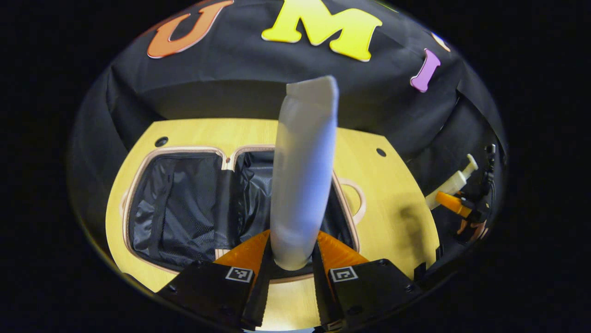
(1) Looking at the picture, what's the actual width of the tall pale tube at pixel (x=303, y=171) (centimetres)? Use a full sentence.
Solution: The estimated width of the tall pale tube at pixel (x=303, y=171) is 3.5 cm.
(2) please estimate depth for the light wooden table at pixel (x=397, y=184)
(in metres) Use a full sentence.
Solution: From the lens, the light wooden table at pixel (x=397, y=184) is about 0.428 m away.
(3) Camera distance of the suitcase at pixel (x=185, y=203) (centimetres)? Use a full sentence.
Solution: The distance between the lens and the suitcase at pixel (x=185, y=203) is 19.8 cm.
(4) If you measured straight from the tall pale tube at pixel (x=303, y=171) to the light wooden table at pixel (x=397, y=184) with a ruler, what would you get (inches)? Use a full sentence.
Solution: In the real scene, the tall pale tube at pixel (x=303, y=171) and the light wooden table at pixel (x=397, y=184) are separated by 20.1 in, point to point.
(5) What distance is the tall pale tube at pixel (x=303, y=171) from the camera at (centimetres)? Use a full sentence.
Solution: The distance from the camera to the tall pale tube at pixel (x=303, y=171) is 7.3 cm.
